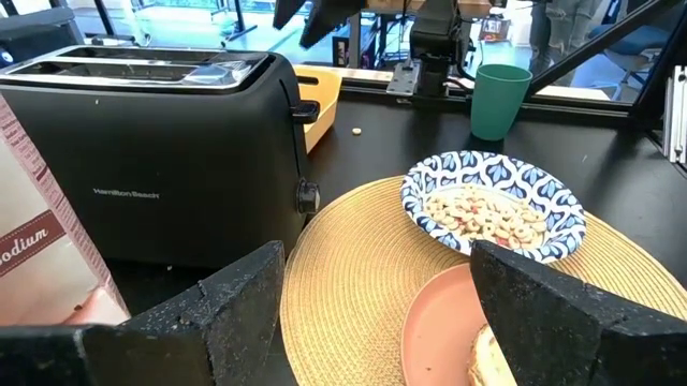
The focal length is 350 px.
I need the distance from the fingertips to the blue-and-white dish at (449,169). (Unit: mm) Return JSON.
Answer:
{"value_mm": 346}
